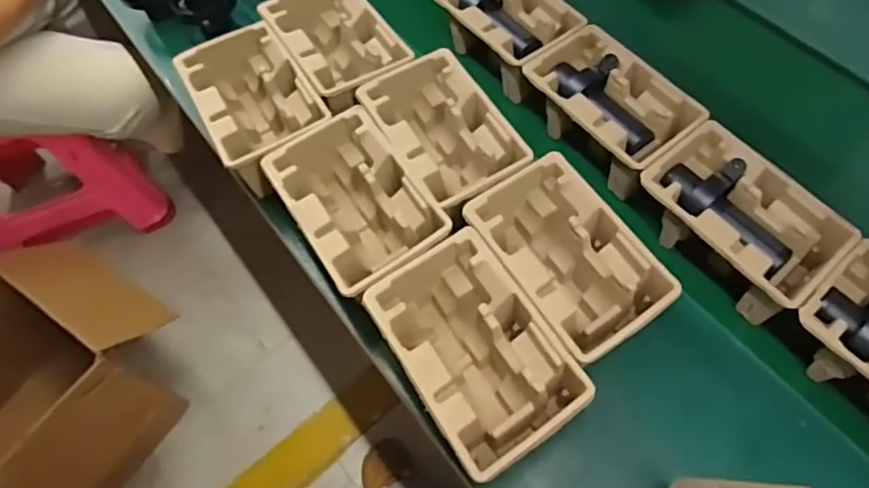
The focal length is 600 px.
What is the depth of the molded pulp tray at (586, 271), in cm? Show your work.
Edge pixels: (510, 176), (635, 332)
Real span ≈ 24.2 cm
Span in pixels = √((635 − 510)² + (332 − 176)²) = 200 px
Depth = focal length × real span ÷ span in pixels = 600 × 24.2 ÷ 200 = 72.6 cm
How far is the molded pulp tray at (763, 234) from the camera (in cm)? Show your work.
Edge pixels: (662, 153), (815, 285)
Real span ≈ 25.9 cm
Span in pixels = √((815 − 662)² + (285 − 153)²) = 202 px
Depth = focal length × real span ÷ span in pixels = 600 × 25.9 ÷ 202 = 76.9 cm
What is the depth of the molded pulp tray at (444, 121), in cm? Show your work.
Edge pixels: (402, 65), (487, 188)
Real span ≈ 20.8 cm
Span in pixels = √((487 − 402)² + (188 − 65)²) = 150 px
Depth = focal length × real span ÷ span in pixels = 600 × 20.8 ÷ 150 = 83.2 cm
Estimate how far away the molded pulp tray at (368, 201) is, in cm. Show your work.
Edge pixels: (313, 128), (402, 264)
Real span ≈ 21.0 cm
Span in pixels = √((402 − 313)² + (264 − 128)²) = 163 px
Depth = focal length × real span ÷ span in pixels = 600 × 21.0 ÷ 163 = 77.3 cm
